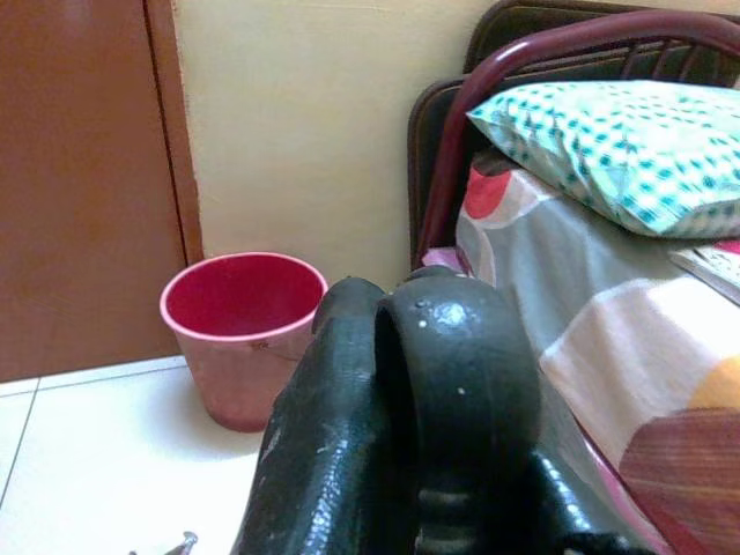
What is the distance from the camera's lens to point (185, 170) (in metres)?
0.83

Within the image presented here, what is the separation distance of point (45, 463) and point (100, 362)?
224 mm

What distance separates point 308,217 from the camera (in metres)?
0.95

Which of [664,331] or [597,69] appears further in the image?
[597,69]

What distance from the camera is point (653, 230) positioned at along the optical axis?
490 mm

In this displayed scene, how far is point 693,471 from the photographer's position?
0.46 m

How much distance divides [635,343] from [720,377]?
0.09 m

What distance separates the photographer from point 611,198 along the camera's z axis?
54.9cm

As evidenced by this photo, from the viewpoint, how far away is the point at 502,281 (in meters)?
0.74

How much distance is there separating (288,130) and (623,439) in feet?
2.30

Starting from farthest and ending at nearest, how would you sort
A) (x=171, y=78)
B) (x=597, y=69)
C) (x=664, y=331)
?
(x=597, y=69)
(x=171, y=78)
(x=664, y=331)

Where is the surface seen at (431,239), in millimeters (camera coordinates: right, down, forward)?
(118, -60, 928)

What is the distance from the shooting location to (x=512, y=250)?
2.345ft

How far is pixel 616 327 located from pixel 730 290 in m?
0.12

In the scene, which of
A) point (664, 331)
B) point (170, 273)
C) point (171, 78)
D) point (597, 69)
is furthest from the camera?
point (170, 273)

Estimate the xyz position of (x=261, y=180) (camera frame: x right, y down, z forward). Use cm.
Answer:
(-21.0, -16.9, 88.3)

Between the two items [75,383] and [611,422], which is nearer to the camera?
[611,422]

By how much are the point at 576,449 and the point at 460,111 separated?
78.5 cm

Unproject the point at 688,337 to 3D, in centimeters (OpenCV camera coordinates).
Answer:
(32.2, 6.8, 47.2)

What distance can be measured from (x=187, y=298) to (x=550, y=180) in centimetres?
66.2

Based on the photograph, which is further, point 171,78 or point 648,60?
point 648,60

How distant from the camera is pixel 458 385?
2.73 inches

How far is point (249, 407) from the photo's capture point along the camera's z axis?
876 mm
